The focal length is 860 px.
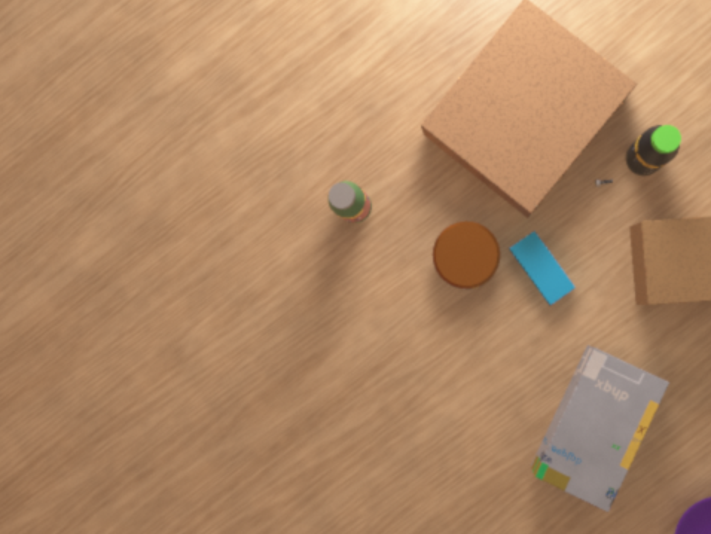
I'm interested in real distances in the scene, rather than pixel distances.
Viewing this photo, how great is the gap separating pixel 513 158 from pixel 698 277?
0.258 m

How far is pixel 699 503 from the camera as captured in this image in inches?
40.67

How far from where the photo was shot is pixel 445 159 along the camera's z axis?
111.4 cm

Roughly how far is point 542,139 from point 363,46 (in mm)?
272

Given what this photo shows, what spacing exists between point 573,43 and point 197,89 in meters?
0.493

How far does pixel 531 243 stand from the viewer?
1.074 meters

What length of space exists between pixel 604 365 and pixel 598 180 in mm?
236

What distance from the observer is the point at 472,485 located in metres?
1.093

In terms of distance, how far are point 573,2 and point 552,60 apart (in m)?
0.117

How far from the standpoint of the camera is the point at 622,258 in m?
1.078

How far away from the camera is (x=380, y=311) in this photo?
44.02 inches

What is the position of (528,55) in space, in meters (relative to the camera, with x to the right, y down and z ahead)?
(0.211, -0.257, 1.041)

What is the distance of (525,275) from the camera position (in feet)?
3.590

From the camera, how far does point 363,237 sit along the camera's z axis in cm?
112.5

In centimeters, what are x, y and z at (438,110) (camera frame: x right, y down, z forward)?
(10.1, -19.1, 105.4)

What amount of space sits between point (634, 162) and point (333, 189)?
1.212 ft

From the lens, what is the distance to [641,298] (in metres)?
1.031

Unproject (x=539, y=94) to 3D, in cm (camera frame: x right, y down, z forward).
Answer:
(22.3, -21.0, 103.8)
